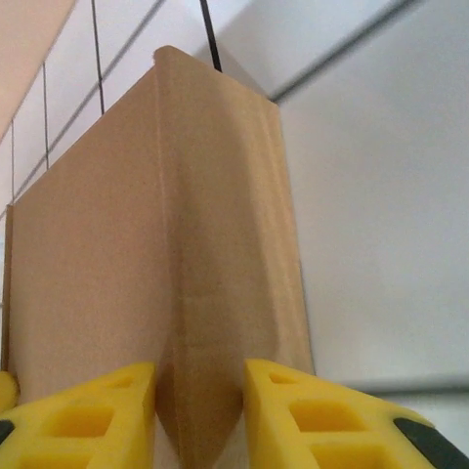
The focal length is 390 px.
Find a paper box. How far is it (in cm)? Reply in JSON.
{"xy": [95, 274], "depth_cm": 13.1}
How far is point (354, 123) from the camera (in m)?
0.115
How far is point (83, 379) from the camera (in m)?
0.133
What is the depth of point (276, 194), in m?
0.124
